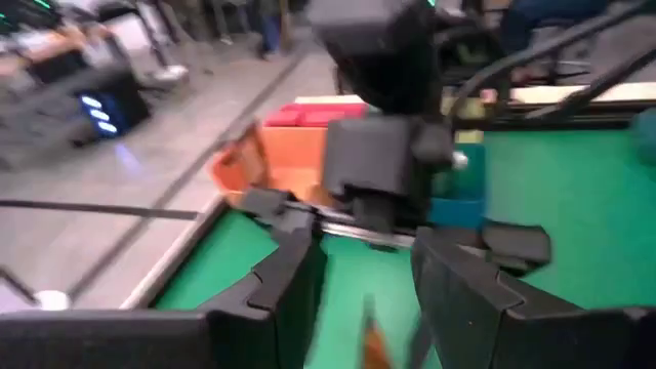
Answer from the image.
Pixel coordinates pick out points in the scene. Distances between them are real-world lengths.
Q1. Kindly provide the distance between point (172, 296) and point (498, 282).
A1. 44.0 cm

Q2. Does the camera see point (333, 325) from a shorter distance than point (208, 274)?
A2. yes

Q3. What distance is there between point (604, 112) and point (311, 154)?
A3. 52.8 cm

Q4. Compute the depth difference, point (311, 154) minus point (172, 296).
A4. 17.0 cm

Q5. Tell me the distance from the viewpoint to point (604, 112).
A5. 58.6 cm

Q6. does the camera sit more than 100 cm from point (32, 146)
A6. yes

